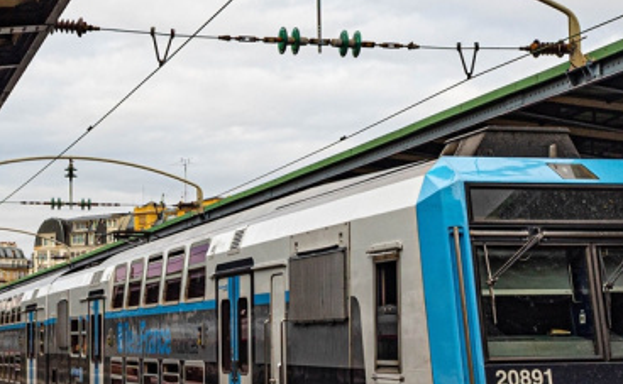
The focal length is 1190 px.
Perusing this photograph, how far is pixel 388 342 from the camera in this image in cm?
890

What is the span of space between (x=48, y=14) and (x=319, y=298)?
4445mm

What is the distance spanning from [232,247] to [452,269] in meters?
4.41

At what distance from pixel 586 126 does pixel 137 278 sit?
6.87 metres

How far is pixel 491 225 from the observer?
8.45 meters

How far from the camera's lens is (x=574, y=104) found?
16546mm

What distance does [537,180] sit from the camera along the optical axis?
345 inches

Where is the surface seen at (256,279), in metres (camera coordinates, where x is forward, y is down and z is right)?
(11.57, 0.86, -0.54)

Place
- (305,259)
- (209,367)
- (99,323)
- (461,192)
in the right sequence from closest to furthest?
1. (461,192)
2. (305,259)
3. (209,367)
4. (99,323)

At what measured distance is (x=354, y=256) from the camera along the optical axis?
31.2 ft

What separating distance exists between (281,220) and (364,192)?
1.77 m

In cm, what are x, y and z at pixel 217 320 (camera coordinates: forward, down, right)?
(1263, 137, -100)

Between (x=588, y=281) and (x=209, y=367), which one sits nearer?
(x=588, y=281)

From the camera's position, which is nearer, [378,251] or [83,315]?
[378,251]

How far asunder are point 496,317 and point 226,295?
468cm

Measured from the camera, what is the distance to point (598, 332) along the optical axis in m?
8.48

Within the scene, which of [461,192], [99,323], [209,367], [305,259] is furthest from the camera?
[99,323]

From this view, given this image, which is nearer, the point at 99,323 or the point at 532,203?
the point at 532,203

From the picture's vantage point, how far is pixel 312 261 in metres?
10.3

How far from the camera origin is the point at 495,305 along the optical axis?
27.2ft

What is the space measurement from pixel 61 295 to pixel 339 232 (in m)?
13.0

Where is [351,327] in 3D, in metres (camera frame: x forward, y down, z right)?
(9.46, 1.08, 0.32)

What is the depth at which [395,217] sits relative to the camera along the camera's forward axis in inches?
349
